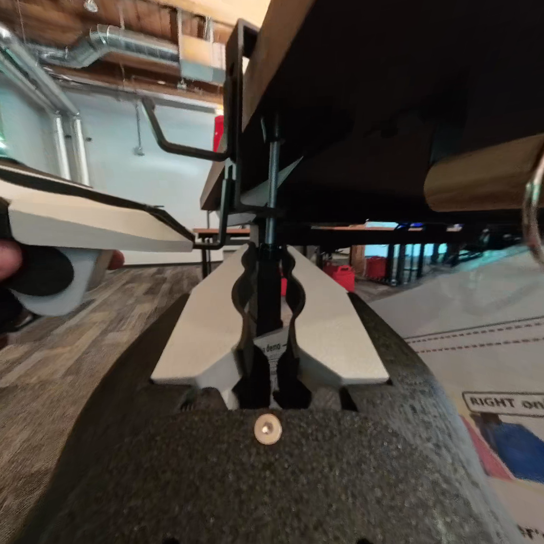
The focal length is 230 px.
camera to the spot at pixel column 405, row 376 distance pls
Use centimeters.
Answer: 6.4 centimeters
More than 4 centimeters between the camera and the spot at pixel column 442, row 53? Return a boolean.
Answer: true
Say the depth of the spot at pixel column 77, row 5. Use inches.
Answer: 100.5 inches
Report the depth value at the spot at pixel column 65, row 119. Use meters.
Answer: 3.583 meters
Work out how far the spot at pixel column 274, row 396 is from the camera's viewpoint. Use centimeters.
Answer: 13.4 centimeters
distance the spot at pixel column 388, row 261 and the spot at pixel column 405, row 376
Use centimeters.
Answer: 325.7 centimeters
